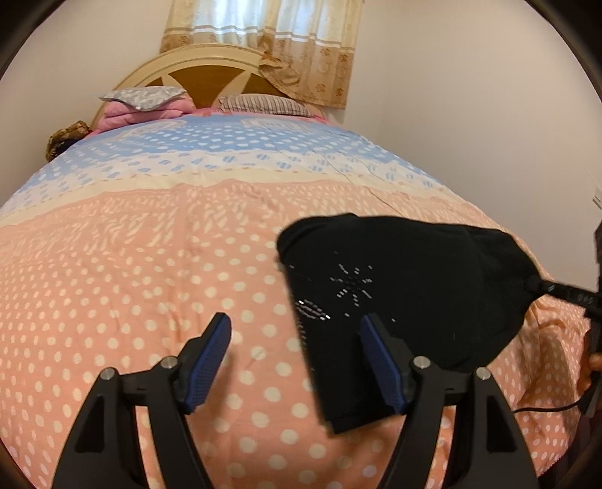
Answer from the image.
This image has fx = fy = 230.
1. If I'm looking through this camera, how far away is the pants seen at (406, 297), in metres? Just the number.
0.146
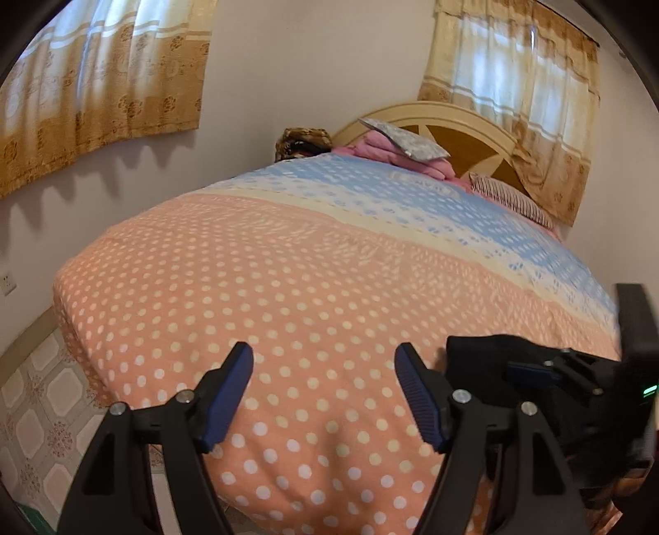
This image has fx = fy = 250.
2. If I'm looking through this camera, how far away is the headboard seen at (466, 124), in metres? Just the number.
1.306
